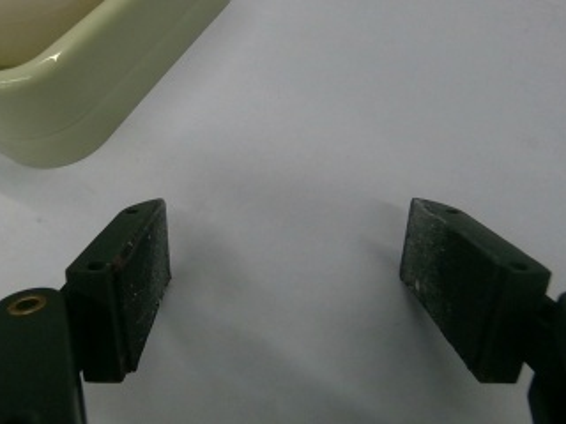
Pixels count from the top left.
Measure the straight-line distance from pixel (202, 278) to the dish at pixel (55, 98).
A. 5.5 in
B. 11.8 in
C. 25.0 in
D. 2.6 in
D
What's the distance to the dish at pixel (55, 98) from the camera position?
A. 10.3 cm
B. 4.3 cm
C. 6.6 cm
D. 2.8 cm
A
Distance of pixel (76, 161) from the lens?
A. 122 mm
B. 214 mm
A
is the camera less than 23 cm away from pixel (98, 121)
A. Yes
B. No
A
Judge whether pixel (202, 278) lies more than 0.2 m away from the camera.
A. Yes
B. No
B
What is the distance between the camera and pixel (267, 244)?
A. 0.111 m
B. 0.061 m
A
